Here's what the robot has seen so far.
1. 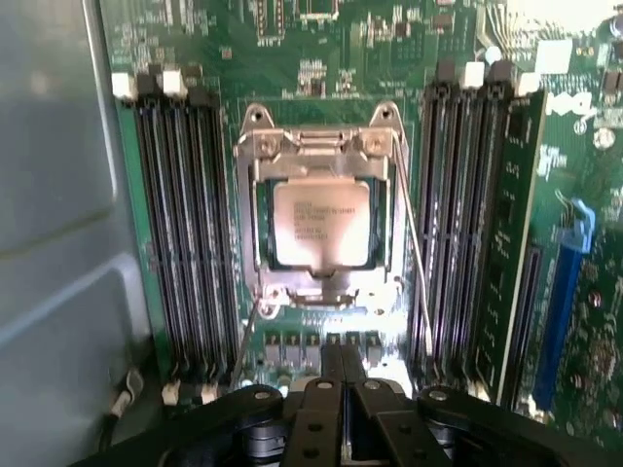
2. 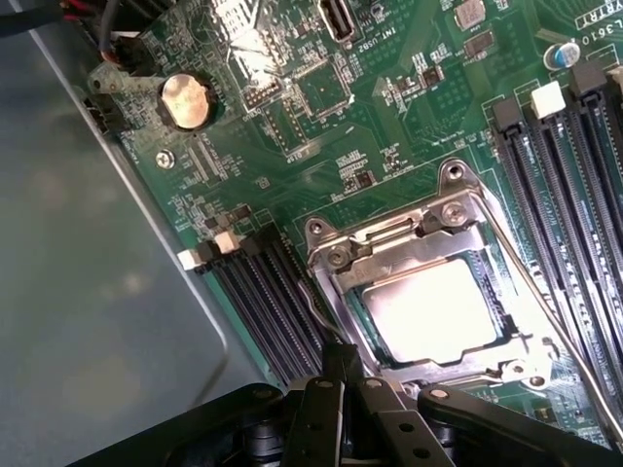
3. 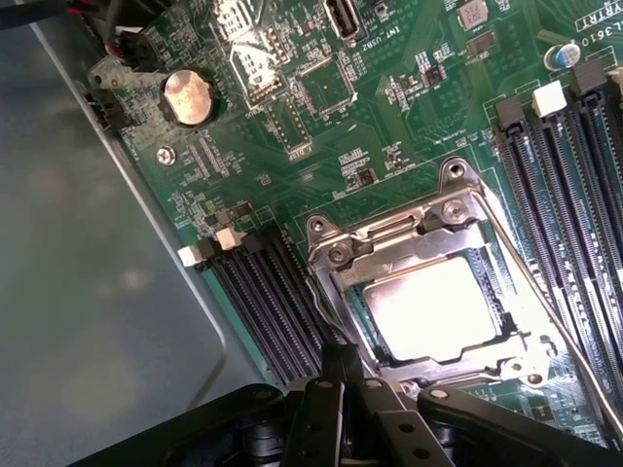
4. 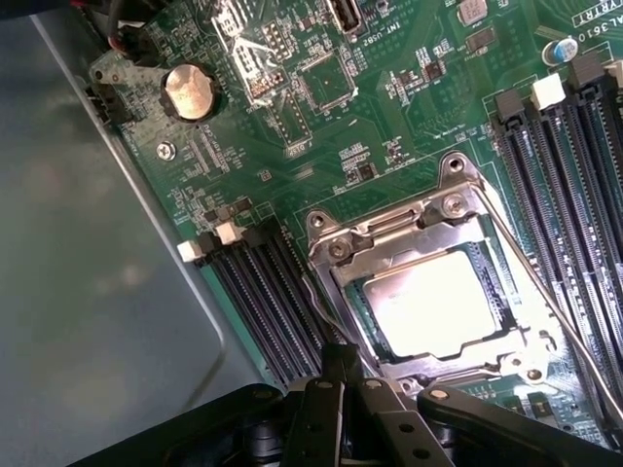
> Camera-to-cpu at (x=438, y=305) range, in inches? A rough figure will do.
6
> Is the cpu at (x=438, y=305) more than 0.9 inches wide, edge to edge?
yes
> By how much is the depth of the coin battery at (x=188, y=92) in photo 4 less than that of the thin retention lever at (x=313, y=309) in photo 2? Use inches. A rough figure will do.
1
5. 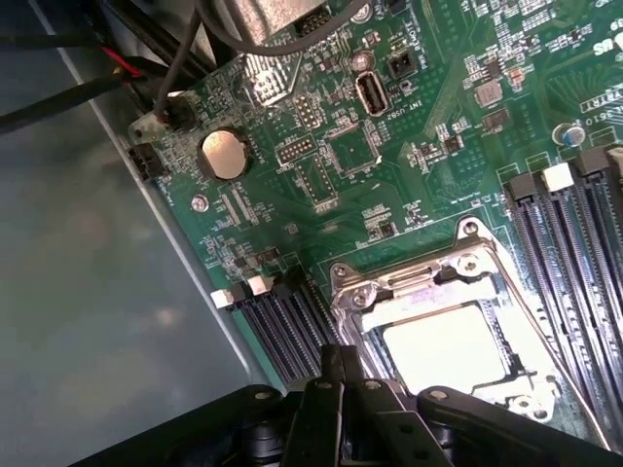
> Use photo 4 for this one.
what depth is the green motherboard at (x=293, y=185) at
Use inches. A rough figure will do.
6
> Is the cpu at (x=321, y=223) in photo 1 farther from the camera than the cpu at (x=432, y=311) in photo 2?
yes
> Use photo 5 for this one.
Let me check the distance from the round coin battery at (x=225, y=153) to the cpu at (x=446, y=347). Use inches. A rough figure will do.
5
